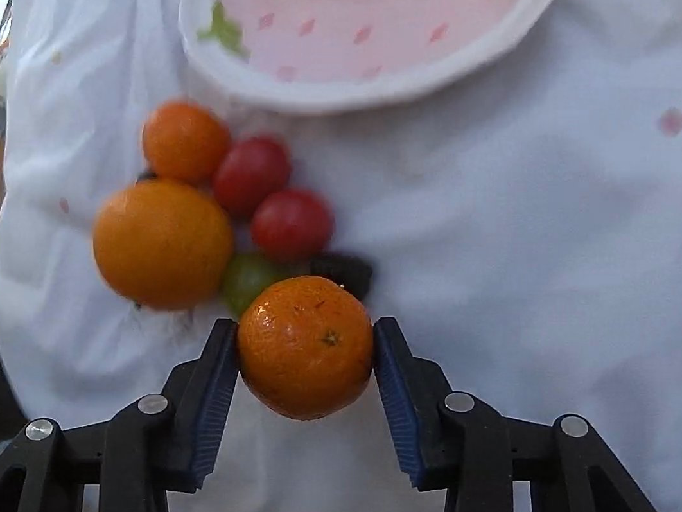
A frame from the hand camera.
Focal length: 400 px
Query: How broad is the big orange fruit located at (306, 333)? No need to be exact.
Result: About 0.04m.
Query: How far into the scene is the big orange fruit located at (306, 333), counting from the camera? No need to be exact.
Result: About 0.10m.
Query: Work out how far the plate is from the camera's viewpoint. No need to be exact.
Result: About 0.19m.
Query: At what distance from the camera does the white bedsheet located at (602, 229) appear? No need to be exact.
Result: About 0.11m.
